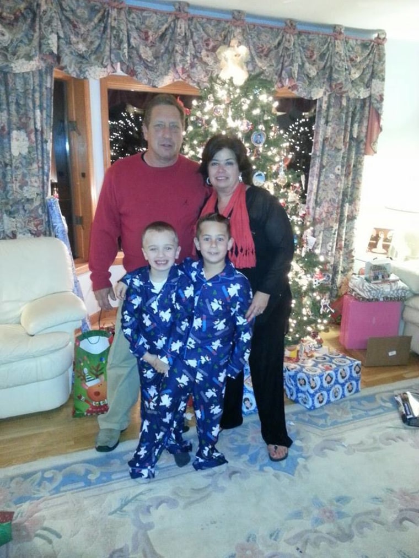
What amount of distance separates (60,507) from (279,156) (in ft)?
7.44

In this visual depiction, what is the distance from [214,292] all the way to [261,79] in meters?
1.62

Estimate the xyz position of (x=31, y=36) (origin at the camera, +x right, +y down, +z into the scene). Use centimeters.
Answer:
(-117, -159, 272)

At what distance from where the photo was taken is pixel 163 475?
1874mm

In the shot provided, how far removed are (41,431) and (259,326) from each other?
1326 mm

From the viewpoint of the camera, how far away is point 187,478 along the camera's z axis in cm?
185

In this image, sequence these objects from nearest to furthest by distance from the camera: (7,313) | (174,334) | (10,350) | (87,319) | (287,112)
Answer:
(174,334) → (10,350) → (7,313) → (87,319) → (287,112)

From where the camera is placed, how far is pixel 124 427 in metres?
2.13

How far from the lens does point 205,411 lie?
1.82 metres

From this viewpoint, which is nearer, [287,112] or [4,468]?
[4,468]

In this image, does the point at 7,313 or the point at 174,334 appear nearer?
the point at 174,334

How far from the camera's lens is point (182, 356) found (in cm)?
175

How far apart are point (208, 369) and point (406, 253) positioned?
8.43ft

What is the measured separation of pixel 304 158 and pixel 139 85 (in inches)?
69.0

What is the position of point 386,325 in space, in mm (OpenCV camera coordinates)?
(1359, 356, 3188)

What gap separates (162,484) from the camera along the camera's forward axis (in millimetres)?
1815

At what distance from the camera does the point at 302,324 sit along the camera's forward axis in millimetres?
2908

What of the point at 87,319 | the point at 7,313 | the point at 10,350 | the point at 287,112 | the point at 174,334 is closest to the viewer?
the point at 174,334

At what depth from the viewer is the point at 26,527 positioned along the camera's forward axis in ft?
5.25

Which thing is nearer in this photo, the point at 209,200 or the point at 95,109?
the point at 209,200

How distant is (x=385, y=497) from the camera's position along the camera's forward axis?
1.76 metres

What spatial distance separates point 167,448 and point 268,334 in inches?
29.2

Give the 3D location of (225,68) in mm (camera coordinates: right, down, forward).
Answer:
(104, -1399, 2752)
